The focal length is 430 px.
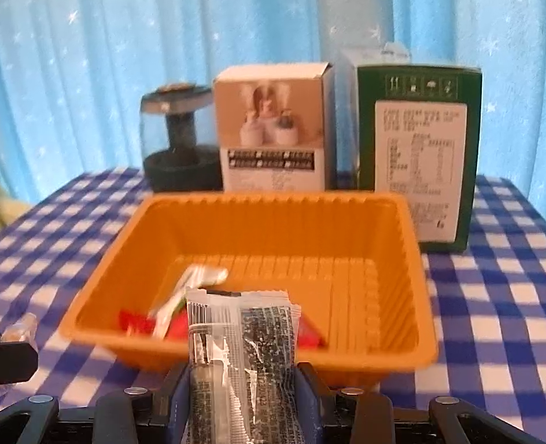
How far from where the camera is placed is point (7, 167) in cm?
129.4

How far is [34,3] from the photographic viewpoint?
0.967 m

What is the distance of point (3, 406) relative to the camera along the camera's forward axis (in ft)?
0.966

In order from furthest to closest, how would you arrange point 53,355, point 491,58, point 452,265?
point 491,58 > point 452,265 > point 53,355

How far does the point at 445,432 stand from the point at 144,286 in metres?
0.372

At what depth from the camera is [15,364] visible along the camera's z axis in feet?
0.510

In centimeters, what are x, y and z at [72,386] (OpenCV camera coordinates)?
(-16.9, 13.6, 31.8)

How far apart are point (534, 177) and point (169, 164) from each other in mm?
633

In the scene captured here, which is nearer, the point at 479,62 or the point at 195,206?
the point at 195,206

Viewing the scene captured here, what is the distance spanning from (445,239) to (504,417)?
0.225m

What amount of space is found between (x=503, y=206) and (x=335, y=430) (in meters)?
0.580

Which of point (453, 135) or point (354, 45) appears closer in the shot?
point (453, 135)

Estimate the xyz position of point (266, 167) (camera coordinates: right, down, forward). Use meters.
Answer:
(-0.008, -0.068, 0.541)

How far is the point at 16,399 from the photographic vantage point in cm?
30.1

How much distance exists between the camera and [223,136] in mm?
538

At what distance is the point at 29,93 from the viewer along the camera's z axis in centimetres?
111.4

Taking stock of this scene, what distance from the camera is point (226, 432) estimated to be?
0.390 feet

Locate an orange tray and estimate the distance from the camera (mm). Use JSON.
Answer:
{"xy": [417, 285], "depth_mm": 311}
